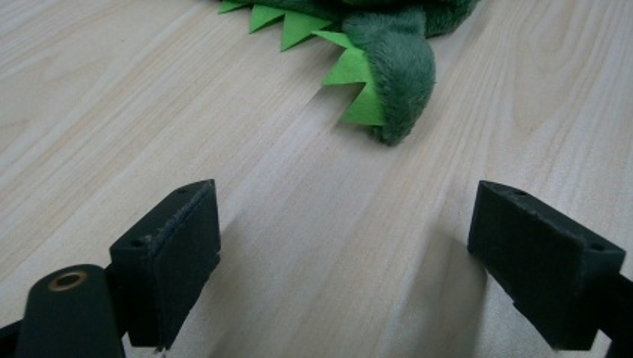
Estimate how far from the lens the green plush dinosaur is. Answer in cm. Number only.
11.0
